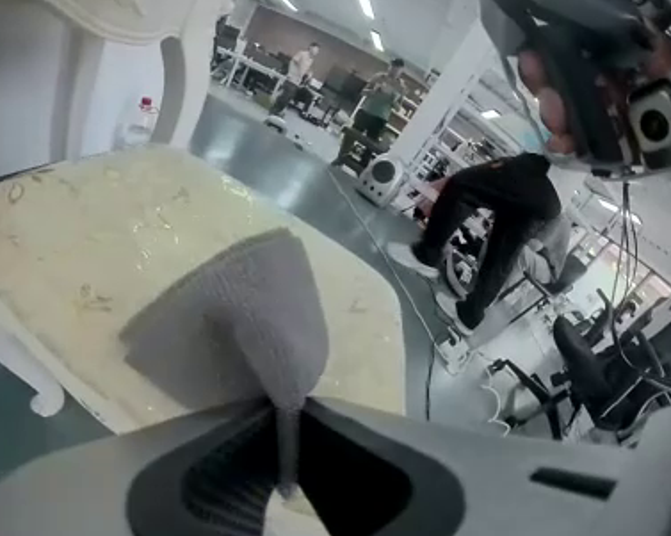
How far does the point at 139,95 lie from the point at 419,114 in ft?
7.16

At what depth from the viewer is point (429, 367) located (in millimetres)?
1014

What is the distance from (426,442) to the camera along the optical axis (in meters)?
0.07

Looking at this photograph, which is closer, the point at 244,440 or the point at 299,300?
the point at 244,440

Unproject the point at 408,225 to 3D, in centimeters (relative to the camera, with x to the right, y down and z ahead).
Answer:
(66.3, -38.4, 242.6)

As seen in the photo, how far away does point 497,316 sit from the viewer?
2.12 meters

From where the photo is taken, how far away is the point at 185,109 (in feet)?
1.22

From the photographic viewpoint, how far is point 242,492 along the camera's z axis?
0.07m

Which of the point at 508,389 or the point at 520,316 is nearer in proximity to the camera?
the point at 508,389

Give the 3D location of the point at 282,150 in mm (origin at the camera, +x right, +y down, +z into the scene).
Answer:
(-412, -964, 2053)

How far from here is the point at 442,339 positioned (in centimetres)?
123.3

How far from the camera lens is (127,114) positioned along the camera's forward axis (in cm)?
62.8

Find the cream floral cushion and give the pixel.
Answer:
(75, 235)

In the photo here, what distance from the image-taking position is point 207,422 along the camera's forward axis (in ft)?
0.25

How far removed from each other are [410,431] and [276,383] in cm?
5.1

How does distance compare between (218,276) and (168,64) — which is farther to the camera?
(168,64)

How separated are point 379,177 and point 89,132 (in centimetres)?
197.4

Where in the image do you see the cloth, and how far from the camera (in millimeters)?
(226, 326), 98 millimeters

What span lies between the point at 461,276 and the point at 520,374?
32.05 inches
